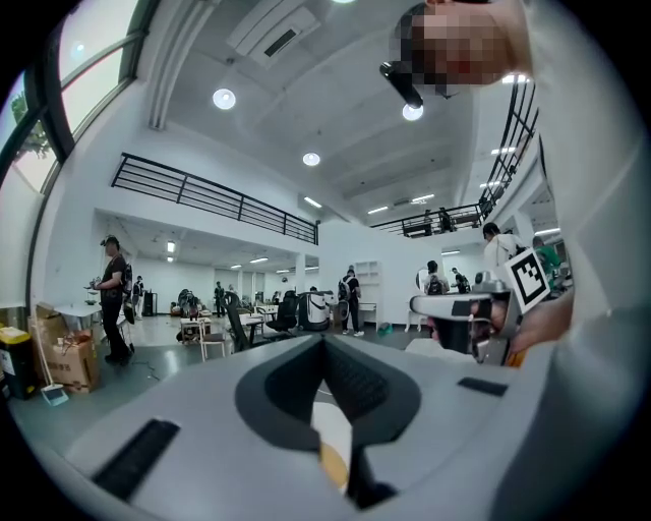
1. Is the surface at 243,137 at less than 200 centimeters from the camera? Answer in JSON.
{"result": false}
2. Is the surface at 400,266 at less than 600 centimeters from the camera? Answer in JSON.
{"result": true}
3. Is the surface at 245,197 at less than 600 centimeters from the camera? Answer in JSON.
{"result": true}
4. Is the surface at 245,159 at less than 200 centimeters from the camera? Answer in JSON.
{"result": false}
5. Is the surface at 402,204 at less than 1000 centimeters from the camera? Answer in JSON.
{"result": true}
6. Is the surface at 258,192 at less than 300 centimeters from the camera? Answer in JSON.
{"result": false}
